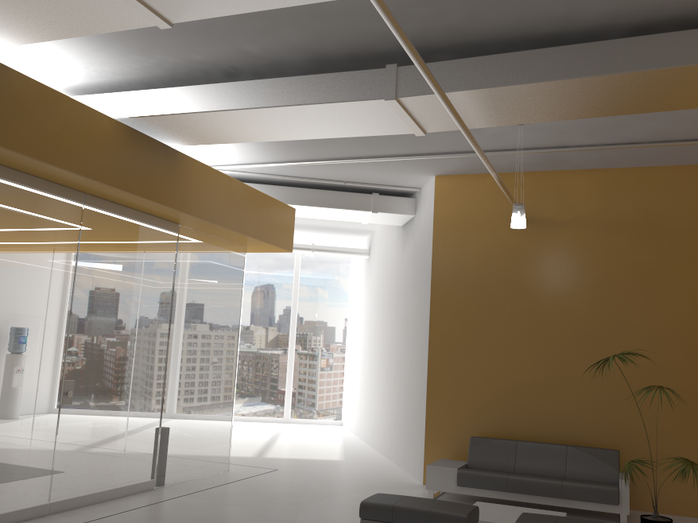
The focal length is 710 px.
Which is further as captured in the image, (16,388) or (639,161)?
(639,161)

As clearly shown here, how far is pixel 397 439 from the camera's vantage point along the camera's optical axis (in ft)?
38.5

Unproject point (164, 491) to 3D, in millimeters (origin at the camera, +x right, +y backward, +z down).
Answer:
(-2211, -8521, 2765)

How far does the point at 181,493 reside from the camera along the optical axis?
8.48m

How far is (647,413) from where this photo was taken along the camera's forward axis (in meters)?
9.10

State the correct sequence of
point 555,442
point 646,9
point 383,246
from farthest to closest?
1. point 383,246
2. point 555,442
3. point 646,9

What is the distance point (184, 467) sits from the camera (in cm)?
921

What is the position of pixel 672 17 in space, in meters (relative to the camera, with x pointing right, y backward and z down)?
(2.54, -5.51, -1.92)

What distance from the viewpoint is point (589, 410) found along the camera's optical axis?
9356 millimetres

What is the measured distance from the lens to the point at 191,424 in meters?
9.34

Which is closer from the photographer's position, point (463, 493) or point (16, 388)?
point (16, 388)

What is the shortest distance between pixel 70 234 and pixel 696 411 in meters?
7.74

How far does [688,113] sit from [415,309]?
510 cm

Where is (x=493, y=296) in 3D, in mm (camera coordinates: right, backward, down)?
(2054, -10038, 492)

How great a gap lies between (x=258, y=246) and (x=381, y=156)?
2346mm

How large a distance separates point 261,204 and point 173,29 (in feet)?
13.3

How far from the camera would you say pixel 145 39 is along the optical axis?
6.46 meters

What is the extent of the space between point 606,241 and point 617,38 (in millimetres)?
4194

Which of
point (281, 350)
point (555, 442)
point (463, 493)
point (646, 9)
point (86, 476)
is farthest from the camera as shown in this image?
point (281, 350)

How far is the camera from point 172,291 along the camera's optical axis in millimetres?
8975

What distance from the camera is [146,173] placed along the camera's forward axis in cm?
766

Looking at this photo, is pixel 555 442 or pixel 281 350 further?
pixel 281 350

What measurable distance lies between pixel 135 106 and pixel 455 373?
18.5ft
